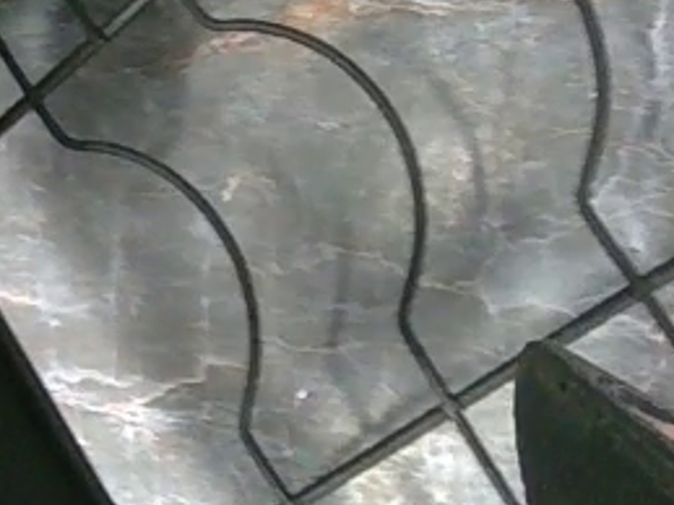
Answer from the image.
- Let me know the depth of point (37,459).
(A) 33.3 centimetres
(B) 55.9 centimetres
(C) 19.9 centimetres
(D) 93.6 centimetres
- C
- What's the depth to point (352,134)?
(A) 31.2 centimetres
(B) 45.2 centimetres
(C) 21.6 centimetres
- C
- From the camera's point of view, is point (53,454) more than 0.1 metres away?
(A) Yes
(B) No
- A
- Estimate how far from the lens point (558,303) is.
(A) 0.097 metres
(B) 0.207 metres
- B
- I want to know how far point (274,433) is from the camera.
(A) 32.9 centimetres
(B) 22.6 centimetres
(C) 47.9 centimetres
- B
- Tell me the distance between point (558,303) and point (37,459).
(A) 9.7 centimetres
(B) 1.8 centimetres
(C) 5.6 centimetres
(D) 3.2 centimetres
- A
